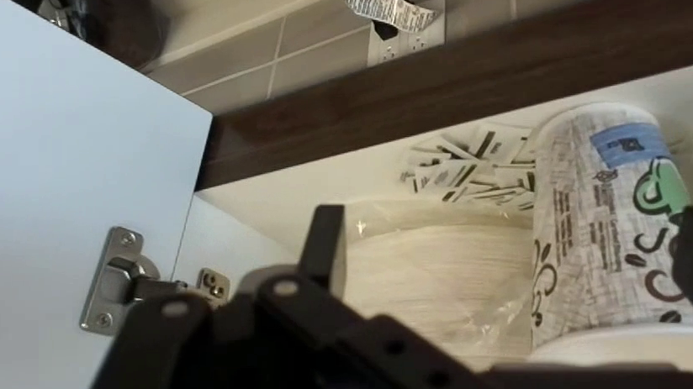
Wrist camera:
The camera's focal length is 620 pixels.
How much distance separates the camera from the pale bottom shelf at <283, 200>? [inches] 15.8 inches
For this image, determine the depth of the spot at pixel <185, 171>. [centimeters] 39.7 centimeters
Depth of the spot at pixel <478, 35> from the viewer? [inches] 12.7 inches
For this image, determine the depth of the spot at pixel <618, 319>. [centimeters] 21.4 centimeters
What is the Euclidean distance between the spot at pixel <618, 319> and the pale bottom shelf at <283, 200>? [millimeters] 234 millimeters
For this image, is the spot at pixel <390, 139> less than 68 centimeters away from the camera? yes
